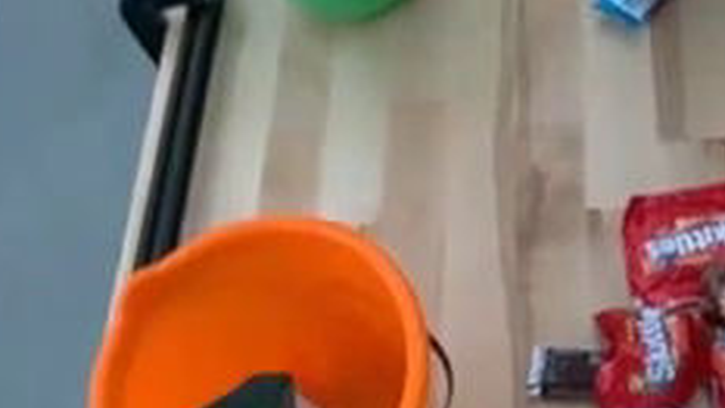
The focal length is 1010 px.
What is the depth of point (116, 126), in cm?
186.6
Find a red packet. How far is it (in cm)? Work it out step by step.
Position in the image: (686, 228)
Edges: (685, 191), (701, 293)
Size in pixels = sqrt((701 - 685)**2 + (293 - 191)**2) = 103 px
Actual size ~ 6.3 cm
Depth = focal length * actual size / size in pixels = 1010 * 6.3 / 103 = 61.8 cm
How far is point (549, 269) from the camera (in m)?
0.609
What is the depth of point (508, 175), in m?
0.645
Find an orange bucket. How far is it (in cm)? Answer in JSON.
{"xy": [278, 297], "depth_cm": 54.7}
